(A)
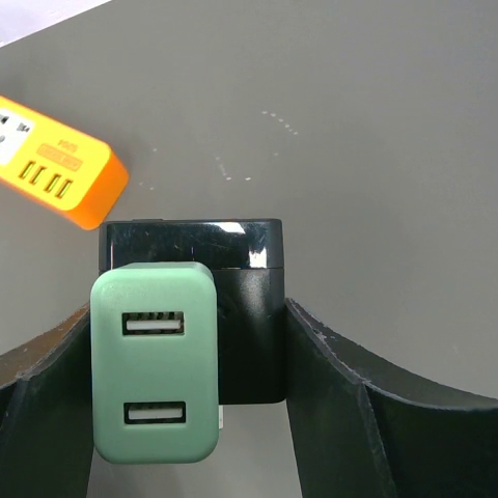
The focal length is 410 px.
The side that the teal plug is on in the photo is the left.
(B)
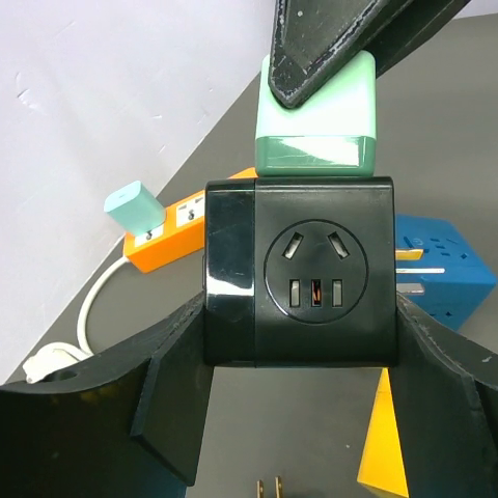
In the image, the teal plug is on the right.
